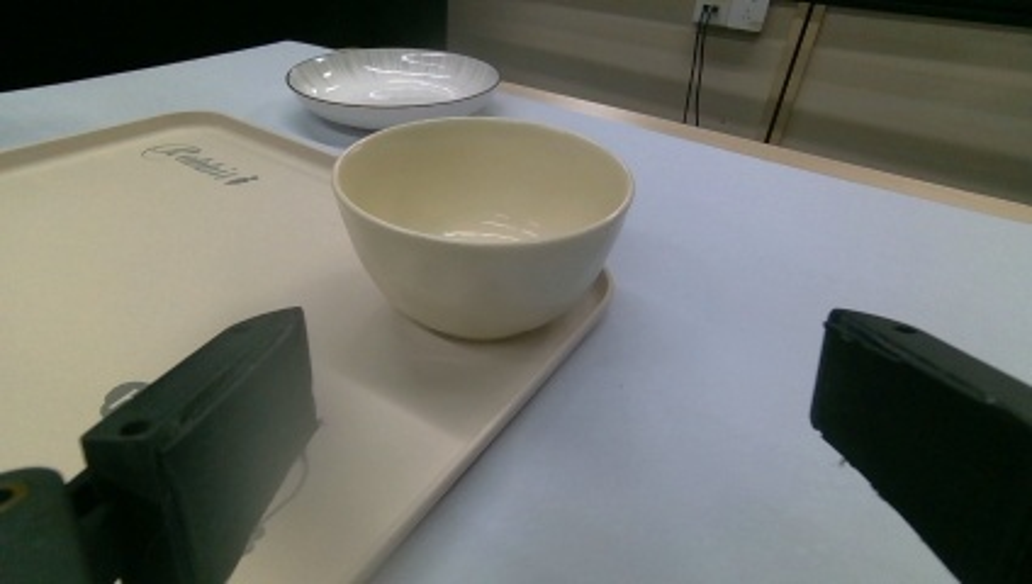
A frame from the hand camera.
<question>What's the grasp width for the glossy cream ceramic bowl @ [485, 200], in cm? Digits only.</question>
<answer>10.0</answer>
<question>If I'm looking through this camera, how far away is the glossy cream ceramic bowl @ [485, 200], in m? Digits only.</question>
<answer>0.279</answer>
